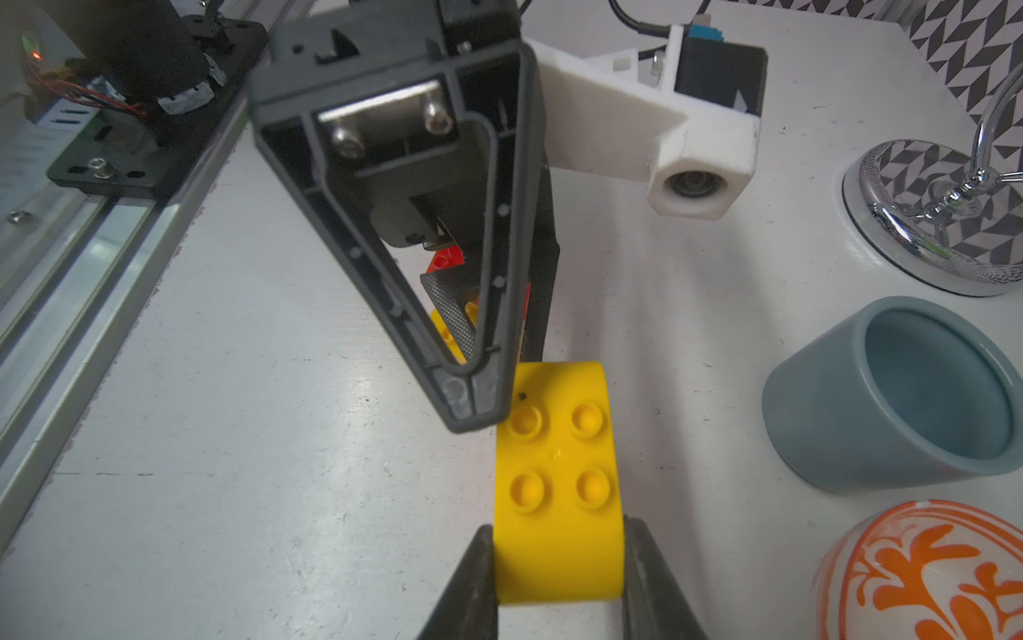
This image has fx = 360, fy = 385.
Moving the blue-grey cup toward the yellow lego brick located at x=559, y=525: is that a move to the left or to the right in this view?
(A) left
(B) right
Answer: A
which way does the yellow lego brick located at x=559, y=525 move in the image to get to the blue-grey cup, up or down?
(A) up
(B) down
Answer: A
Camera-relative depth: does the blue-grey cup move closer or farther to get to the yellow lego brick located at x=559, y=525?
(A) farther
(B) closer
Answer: B
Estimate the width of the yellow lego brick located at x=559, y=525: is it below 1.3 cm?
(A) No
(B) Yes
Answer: A
